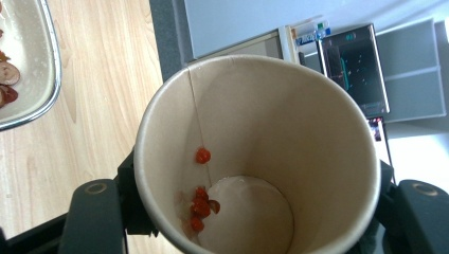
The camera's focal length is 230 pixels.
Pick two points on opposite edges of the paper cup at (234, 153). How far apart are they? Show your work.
True span ≈ 7.3 cm
Endpoints: (135, 153), (375, 153)
Apparent span = 375 − 135 = 240 px
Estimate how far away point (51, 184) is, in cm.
25.8
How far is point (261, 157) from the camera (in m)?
0.134
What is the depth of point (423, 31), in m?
1.629
